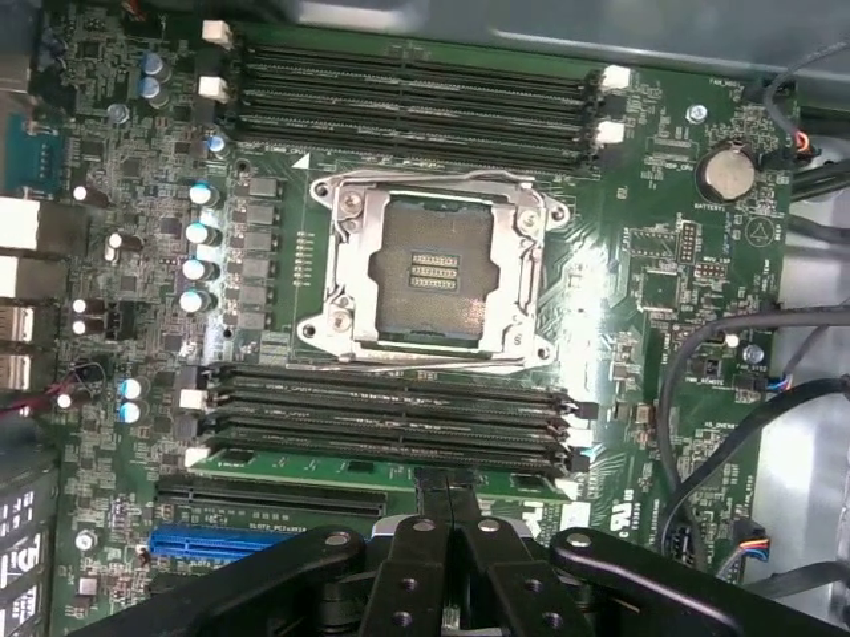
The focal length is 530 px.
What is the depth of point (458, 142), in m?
0.207
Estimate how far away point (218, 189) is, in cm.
20.7
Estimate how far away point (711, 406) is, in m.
0.217
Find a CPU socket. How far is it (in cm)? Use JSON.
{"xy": [434, 255], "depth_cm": 20.8}
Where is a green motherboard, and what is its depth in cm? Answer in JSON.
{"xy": [651, 259], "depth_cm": 21.3}
